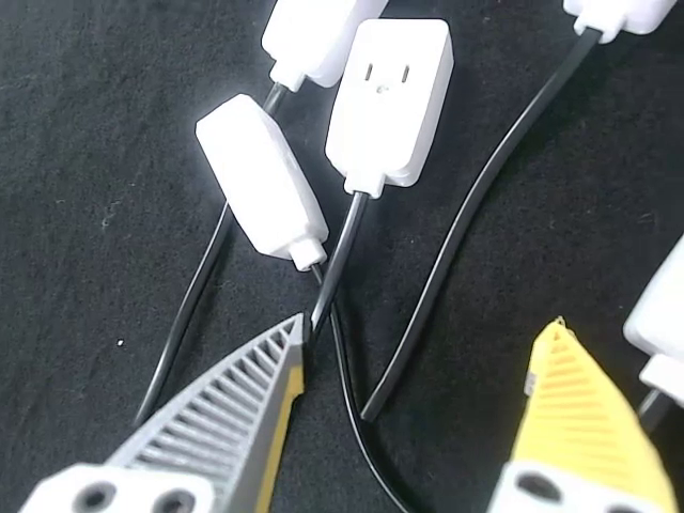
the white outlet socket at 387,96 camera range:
149mm.
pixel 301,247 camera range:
151mm.
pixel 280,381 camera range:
105mm.
